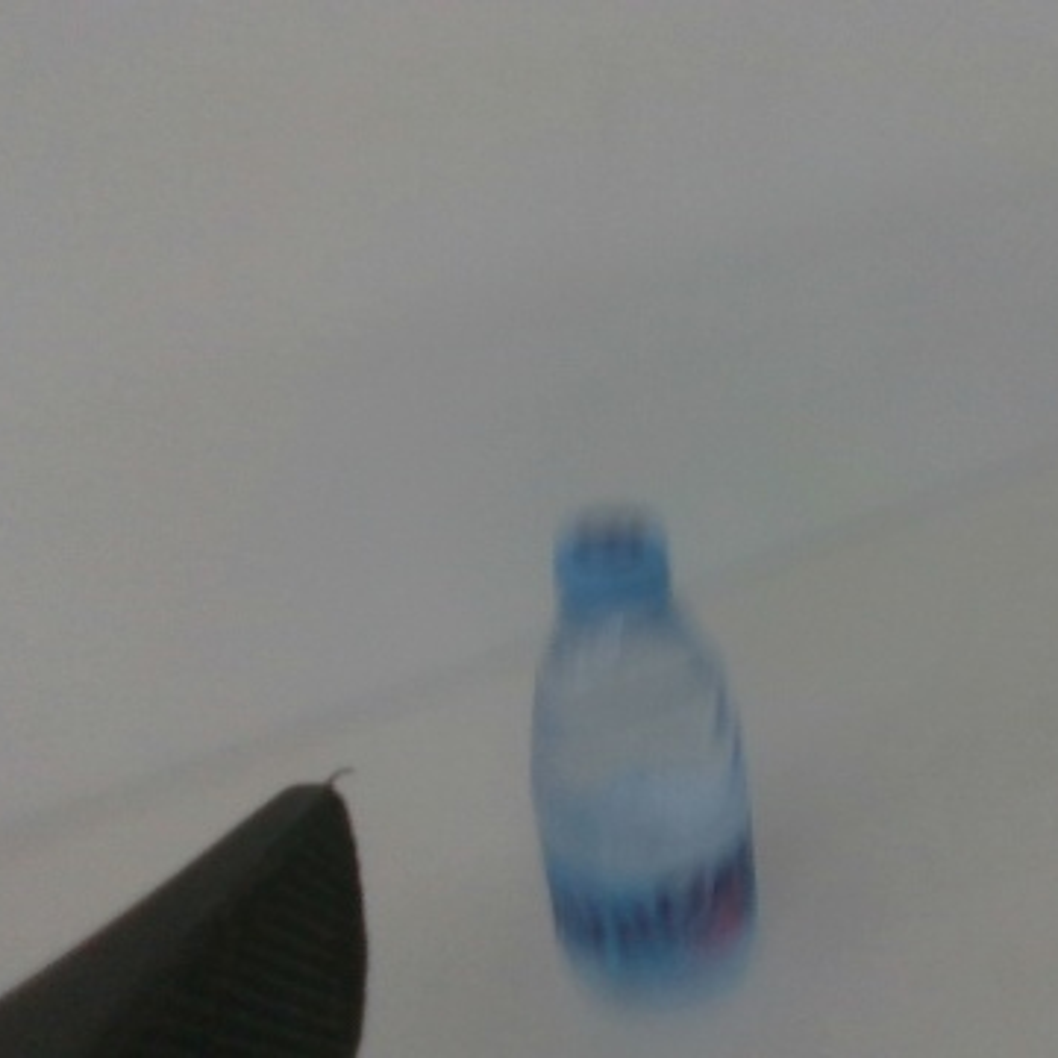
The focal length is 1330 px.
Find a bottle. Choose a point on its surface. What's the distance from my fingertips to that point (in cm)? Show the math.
Where the fingertips would meet: at (766, 876), depth ~ 11.9 cm
Bottle: at (624, 900), depth ~ 38.3 cm
Ahead = object depth - fingertip depth = 38.3 - 11.9 = 26.4 cm
Right of the fingertips ~ -3.2 cm
Down from the fingertips ~ 7.6 cm
Straight-line distance = sqrt(ahead**2 + right**2 + down**2) = sqrt(26.4**2 + (-3.2)**2 + 7.6**2) = 27.7 cm
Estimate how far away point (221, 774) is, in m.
0.56
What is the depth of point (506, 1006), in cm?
47.1
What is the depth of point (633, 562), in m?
0.36
